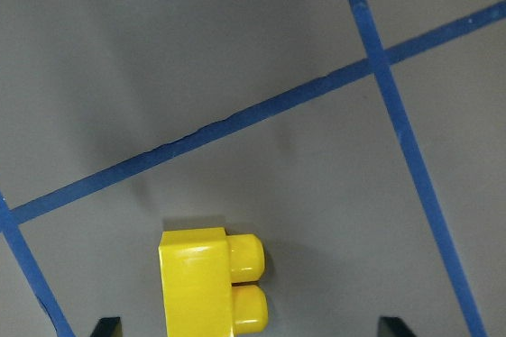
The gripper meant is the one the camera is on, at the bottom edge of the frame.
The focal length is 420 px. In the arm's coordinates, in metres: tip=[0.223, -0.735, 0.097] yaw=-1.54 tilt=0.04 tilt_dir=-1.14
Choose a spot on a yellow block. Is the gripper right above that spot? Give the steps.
Yellow block: at (200, 291)
Spot straight below the gripper: (239, 269)
Gap right in the image ≈ -0.021 m
Gap up in the image ≈ -0.010 m
Image right, in the arm's axes = (cos(yaw), sin(yaw)) = (cos(-1.54), sin(-1.54)) = (0.031, -1.000)
Image up, in the arm's axes = (-sin(yaw), cos(yaw)) = (1.000, 0.031)
Move = gap right · image right + gap up · image up = -0.021 · (0.031, -1.000) + (-0.010) · (1.000, 0.031) = (-0.011, 0.021) m
Goal = tip + move = (0.223, -0.735) + (-0.011, 0.021) = (0.212, -0.714) m
Length of the move = √((-0.011)² + 0.021²) = 0.024 m
Lined up (within 0.02 m)? 0.024 ≥ 0.02, so no
